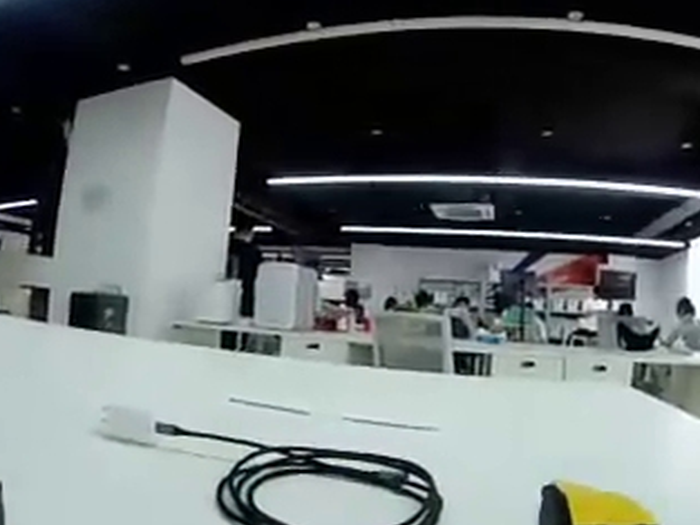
how far apart the adapter at (128, 425) and the point at (437, 222)
A) 5.58 m
B) 10.93 m
A

Find the distance between the point at (10, 77) and the camera.
A) 2.05 m
B) 3.04 m
B

What depth does the camera see the point at (437, 222) at?
A) 5.77 m
B) 1.48 m
C) 2.92 m
D) 0.75 m
A

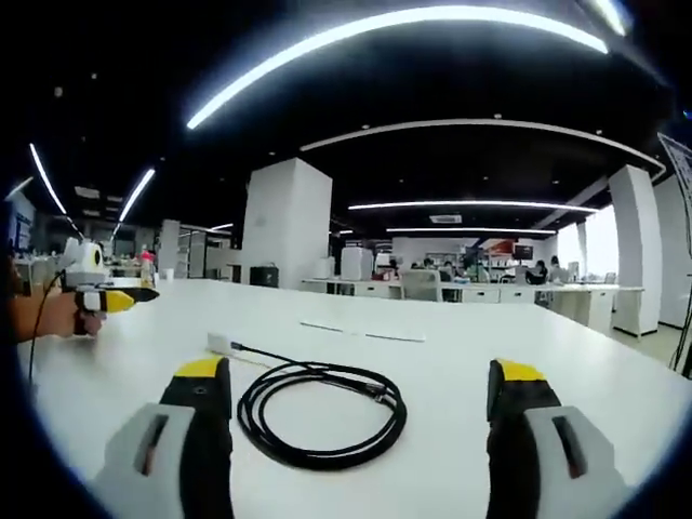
how far apart the thin flat white strip at (351, 332) and the adapter at (220, 344)
A) 0.28 m
B) 0.15 m
A

Find the distance between the point at (248, 226) and the camera.
A) 5.22 m
B) 3.48 m
B

What depth does the camera see the adapter at (220, 344) at?
A) 0.28 m
B) 0.52 m
A

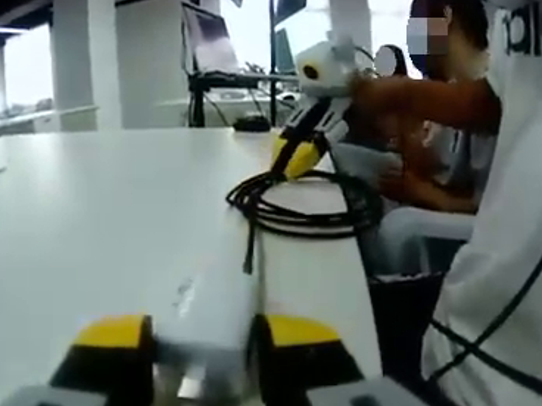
how far apart the white charger adapter at (218, 312) and the point at (93, 191)
A) 0.06 m
B) 0.17 m
C) 0.10 m
D) 0.30 m
D

Find the distance between the white charger adapter at (218, 312) and the camera.
A) 0.11 m
B) 0.19 m
C) 0.06 m
A

What depth does the camera see the point at (441, 302) at?
A) 0.20 m
B) 0.31 m
C) 0.50 m
D) 0.12 m
B

